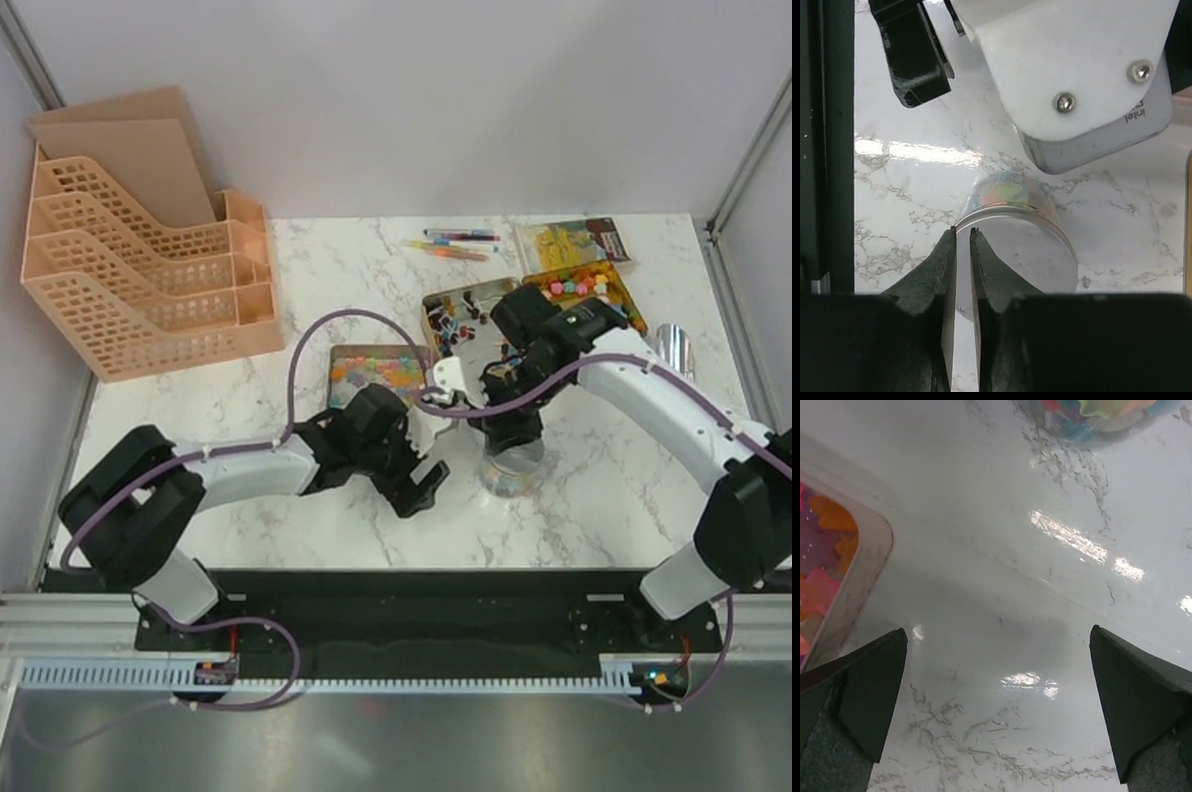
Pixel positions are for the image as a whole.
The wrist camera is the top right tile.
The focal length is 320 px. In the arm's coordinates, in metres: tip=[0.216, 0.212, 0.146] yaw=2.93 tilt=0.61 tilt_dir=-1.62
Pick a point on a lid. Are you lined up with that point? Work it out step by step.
Lid: pixel (1030, 257)
Going straight down, the gripper lands at: (971, 214)
Offset right in the image ≈ 0.035 m
Offset up in the image ≈ -0.023 m
Image right, in the arm's axes = (cos(yaw), sin(yaw)) = (cos(2.93), sin(2.93)) = (-0.978, 0.210)
Image up, in the arm's axes = (-sin(yaw), cos(yaw)) = (-0.210, -0.978)
Move = offset right × image right + offset up × image up = 0.035 × (-0.978, 0.210) + (-0.023) × (-0.210, -0.978) = (-0.029, 0.030) m
Goal = tip + move = (0.216, 0.212) + (-0.029, 0.030) = (0.187, 0.242) m
Distance to move = √((-0.029)² + 0.030²) = 0.042 m
Lined up (within 0.02 m)? 0.042 ≥ 0.02, so no
